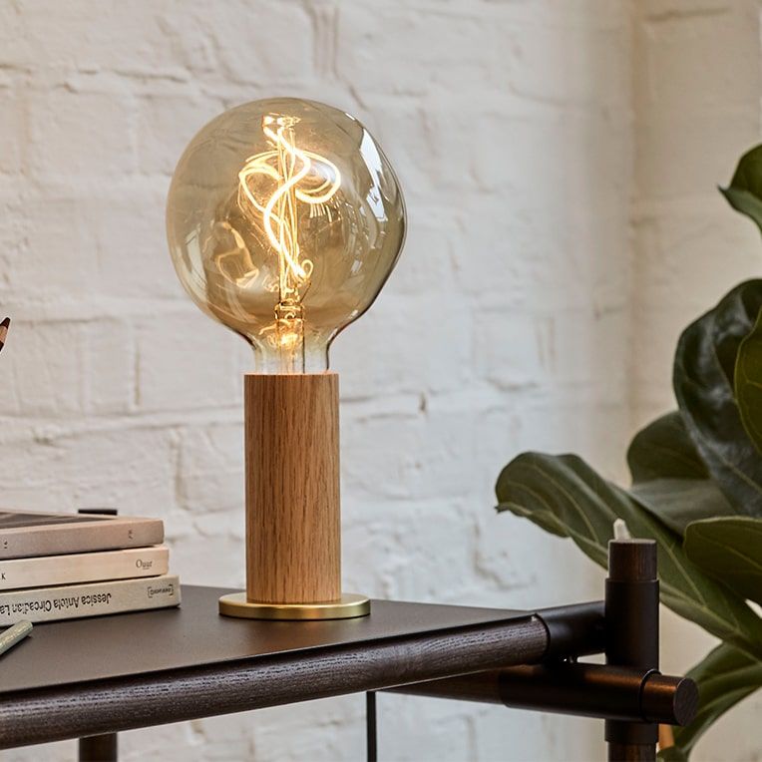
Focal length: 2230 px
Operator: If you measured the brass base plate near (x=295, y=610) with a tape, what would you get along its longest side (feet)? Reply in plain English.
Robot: The longest visible dimension of the brass base plate near (x=295, y=610) is 0.3 ft.
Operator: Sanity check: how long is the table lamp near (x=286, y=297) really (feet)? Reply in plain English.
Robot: Measured along its longest side, the table lamp near (x=286, y=297) is about 1.1 ft.
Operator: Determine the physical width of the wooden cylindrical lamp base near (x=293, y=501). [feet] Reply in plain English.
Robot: The wooden cylindrical lamp base near (x=293, y=501) is roughly 0.2 ft across.
